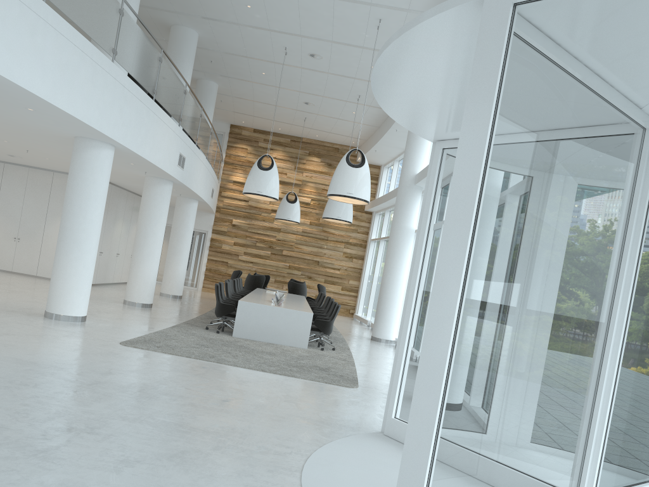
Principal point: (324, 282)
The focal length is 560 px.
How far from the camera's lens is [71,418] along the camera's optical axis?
470cm

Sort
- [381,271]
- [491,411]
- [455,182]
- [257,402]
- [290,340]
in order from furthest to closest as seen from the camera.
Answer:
[381,271], [290,340], [257,402], [455,182], [491,411]

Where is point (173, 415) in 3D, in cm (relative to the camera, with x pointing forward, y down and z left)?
(529, 125, 142)

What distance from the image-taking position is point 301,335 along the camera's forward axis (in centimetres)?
1117

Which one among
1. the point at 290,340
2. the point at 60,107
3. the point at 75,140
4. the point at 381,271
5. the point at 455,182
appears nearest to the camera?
the point at 455,182

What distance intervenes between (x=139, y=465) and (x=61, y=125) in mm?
6628

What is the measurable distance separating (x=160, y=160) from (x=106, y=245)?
664 centimetres

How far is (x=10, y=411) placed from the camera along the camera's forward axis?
4.61m

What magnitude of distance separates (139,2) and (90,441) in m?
8.26

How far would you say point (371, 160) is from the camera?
21.6 meters

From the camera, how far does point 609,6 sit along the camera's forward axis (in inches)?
98.9

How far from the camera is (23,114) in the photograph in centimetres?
833

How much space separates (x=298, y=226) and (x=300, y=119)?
4.41m

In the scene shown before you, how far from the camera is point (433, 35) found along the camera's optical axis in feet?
11.4

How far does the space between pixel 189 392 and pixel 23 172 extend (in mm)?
12785

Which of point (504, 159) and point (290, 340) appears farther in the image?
point (290, 340)

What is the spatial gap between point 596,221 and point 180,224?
15690 mm

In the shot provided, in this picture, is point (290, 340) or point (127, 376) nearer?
point (127, 376)

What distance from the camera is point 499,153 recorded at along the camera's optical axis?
109 inches

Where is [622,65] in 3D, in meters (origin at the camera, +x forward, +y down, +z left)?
(2.46, -0.95, -1.31)

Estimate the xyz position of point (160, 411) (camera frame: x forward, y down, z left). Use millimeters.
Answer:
(5327, 1226, 1559)

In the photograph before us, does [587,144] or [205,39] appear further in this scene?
[205,39]

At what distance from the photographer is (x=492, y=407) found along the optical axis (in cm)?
266
